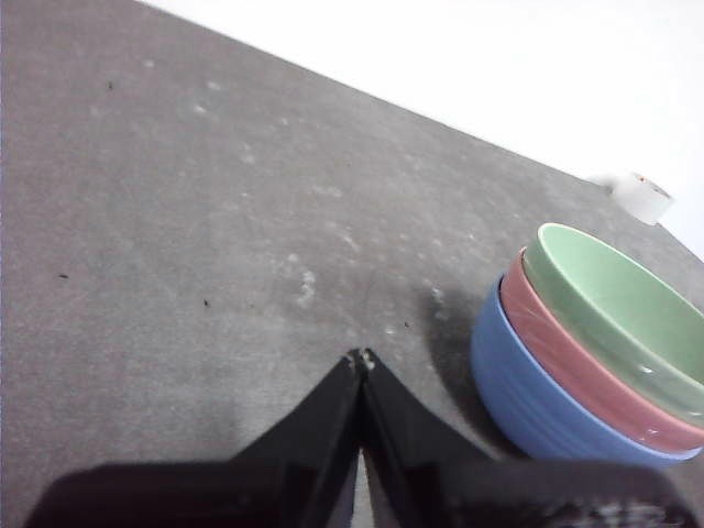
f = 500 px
- To group a napkin with the blue bowl @ <543, 420>, which side of the photo, right or left, should it be placed on?
- right
- Sorting detections by x ascending, would the red bowl @ <568, 362> come before or after an object sitting exactly at the image centre?
- after
